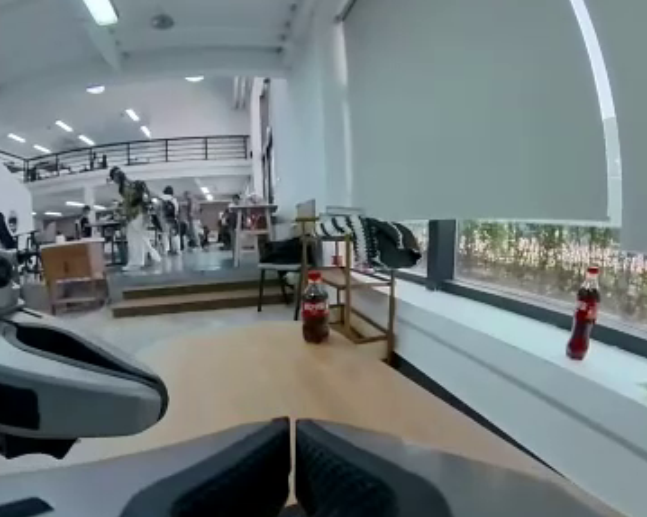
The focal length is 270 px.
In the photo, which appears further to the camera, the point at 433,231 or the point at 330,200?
the point at 330,200

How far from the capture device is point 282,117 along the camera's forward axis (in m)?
3.430

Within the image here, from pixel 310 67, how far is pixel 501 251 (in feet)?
7.432

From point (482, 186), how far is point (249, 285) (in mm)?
2430

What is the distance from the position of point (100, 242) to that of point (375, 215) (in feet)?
9.673

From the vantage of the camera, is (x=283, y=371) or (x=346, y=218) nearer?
(x=283, y=371)

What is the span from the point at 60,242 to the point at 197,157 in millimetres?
3384

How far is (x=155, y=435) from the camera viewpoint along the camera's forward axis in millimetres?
274

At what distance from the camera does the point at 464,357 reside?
90.5cm

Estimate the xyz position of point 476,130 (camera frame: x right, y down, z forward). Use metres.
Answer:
(0.659, -0.552, 1.066)

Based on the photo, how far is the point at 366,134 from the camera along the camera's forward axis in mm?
1951

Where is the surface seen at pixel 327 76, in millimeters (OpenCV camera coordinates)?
(59, -1554, 2135)

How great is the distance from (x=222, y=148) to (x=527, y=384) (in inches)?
225.94

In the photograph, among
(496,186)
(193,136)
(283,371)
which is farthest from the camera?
(193,136)

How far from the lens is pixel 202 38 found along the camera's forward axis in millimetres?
2466

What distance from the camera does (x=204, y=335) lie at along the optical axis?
63.2 cm

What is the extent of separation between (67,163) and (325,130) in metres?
5.976

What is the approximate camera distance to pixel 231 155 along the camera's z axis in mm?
5204

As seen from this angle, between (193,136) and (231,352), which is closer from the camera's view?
(231,352)

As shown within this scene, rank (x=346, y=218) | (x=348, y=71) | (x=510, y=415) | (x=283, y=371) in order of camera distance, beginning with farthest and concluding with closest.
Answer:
1. (x=348, y=71)
2. (x=346, y=218)
3. (x=510, y=415)
4. (x=283, y=371)

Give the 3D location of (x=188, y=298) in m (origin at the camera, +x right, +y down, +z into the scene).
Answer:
(-1.360, 0.387, 2.520)

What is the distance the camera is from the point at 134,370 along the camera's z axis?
0.116m

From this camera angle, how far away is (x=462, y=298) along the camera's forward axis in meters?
1.272
